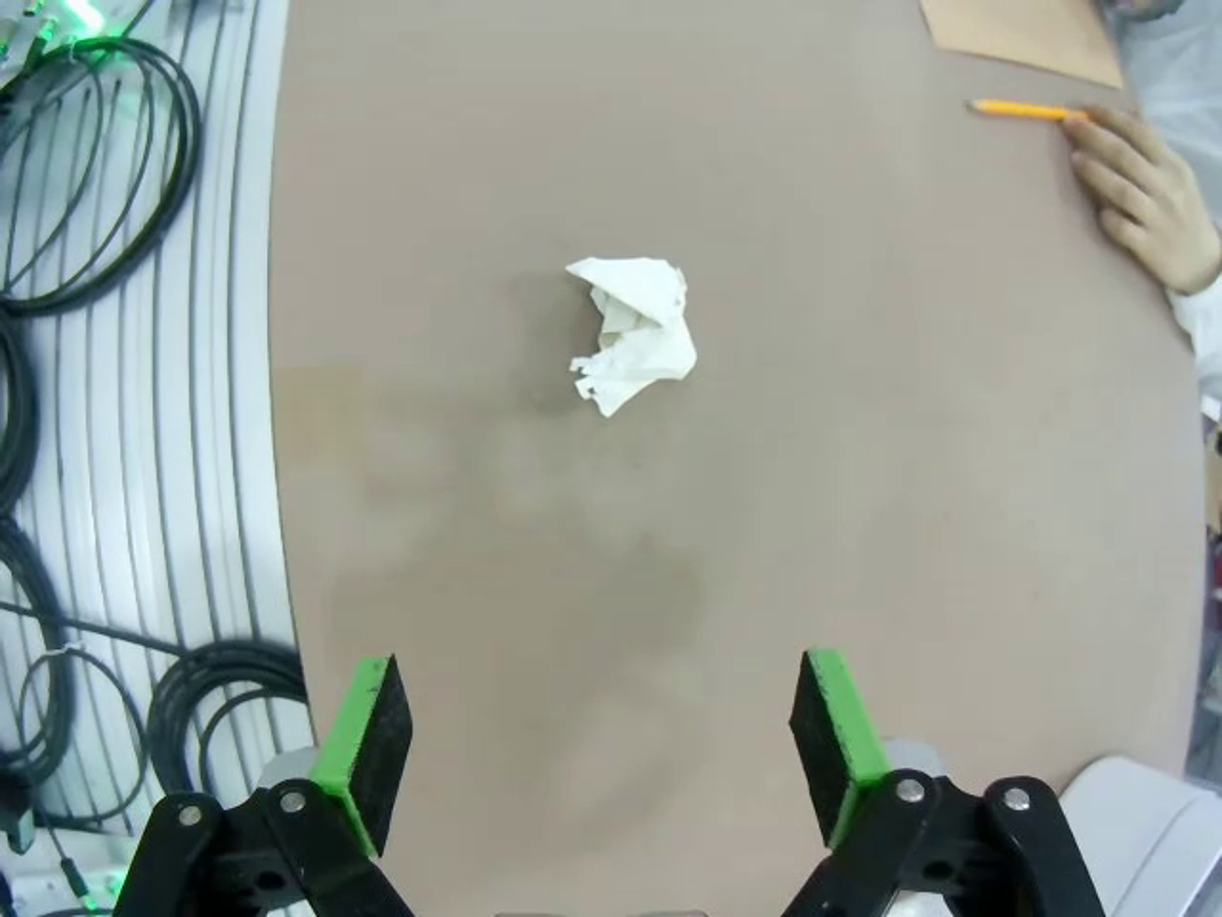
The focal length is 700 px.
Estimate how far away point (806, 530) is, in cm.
32.0
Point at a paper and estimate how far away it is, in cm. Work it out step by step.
Location: (638, 295)
Endpoints: (630, 259), (633, 395)
Apparent size = sqrt((633 - 630)**2 + (395 - 259)**2) = 136 px
Real size ~ 5.6 cm
Depth = focal length * real size / apparent size = 700 * 5.6 / 136 = 28.8 cm
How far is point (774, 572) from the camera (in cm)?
31.7
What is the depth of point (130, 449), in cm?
38.9
